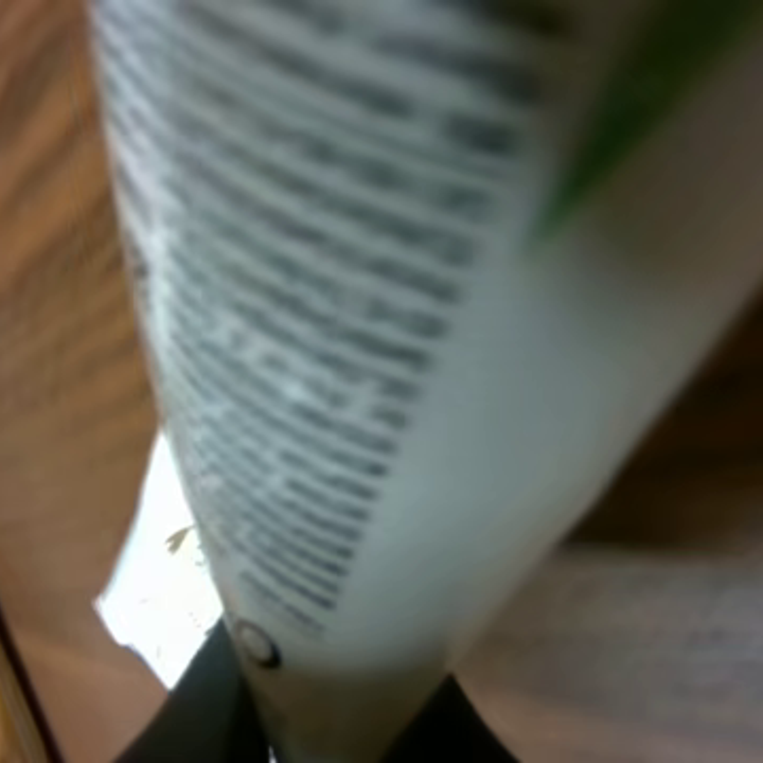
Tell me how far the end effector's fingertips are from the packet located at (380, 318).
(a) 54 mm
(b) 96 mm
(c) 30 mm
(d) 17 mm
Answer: a
